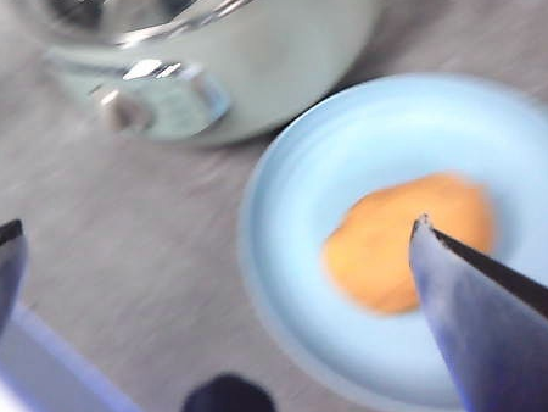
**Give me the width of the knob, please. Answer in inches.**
around 1.5 inches

